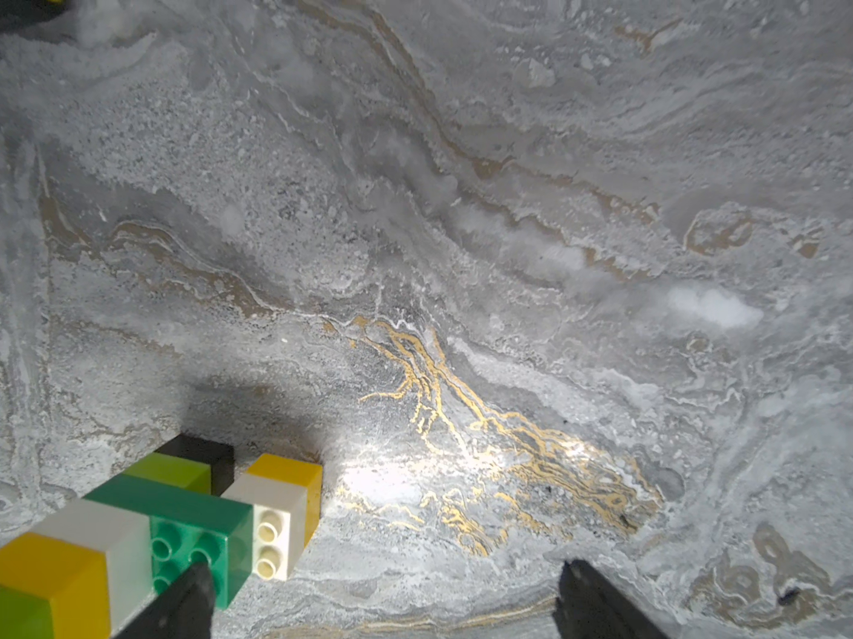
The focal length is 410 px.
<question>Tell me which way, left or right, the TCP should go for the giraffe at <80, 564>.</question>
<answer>Left.</answer>
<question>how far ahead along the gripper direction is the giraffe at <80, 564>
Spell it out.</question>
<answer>Three centimetres.</answer>
